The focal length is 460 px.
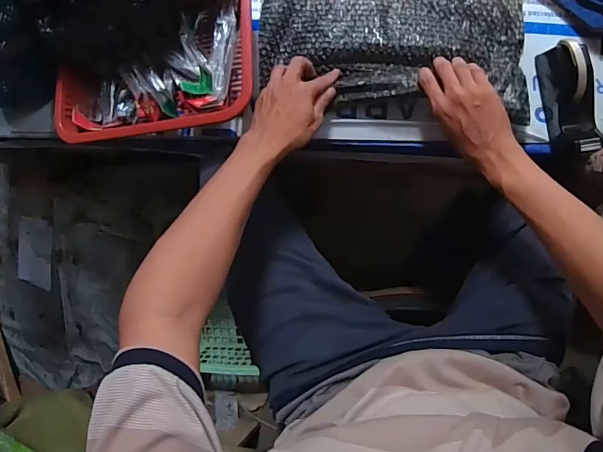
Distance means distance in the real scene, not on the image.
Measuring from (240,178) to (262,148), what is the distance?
0.182ft

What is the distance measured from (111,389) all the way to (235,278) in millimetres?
303

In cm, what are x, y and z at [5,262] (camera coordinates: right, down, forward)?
(-109.7, 19.1, 142.4)

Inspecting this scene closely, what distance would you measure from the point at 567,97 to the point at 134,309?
568mm

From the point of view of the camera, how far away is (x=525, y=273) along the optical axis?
556 millimetres

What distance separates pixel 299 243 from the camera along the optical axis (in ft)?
2.029

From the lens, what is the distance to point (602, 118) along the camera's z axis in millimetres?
555

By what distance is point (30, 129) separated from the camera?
2.546 feet

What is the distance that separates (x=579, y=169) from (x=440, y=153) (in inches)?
9.33

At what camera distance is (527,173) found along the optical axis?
44.8 cm

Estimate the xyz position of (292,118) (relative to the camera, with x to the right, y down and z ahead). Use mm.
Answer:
(-12, -129, 537)

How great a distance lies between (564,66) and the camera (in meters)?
0.498

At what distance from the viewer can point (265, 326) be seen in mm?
573

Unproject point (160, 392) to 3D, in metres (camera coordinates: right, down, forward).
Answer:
(-0.107, 0.128, 0.317)

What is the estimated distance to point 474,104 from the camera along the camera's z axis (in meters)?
0.491

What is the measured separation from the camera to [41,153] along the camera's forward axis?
1289 millimetres

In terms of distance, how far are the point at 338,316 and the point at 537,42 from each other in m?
0.478
